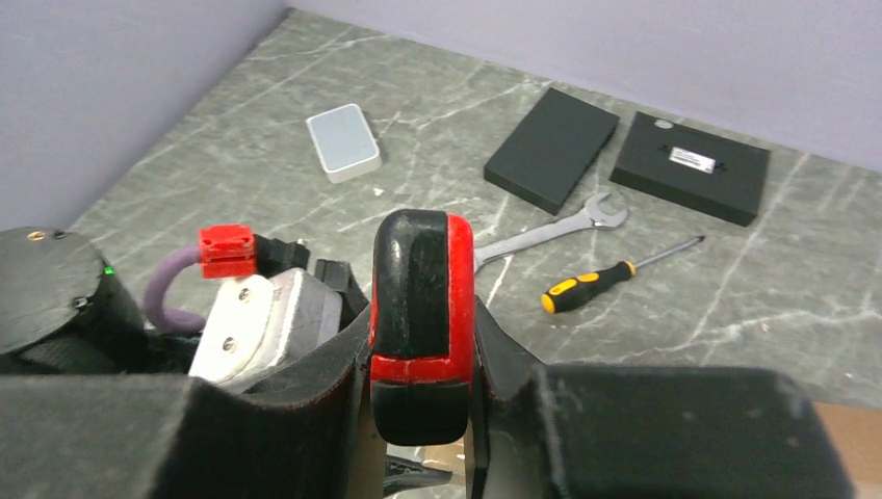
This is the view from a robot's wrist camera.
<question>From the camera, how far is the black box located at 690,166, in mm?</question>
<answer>515 mm from the camera.</answer>
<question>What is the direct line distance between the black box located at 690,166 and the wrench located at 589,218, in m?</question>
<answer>About 0.133 m.</answer>
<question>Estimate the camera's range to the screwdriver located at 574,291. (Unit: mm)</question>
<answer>Depth: 442 mm.</answer>
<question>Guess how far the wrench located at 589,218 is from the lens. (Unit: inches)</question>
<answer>It's roughly 20.0 in from the lens.</answer>
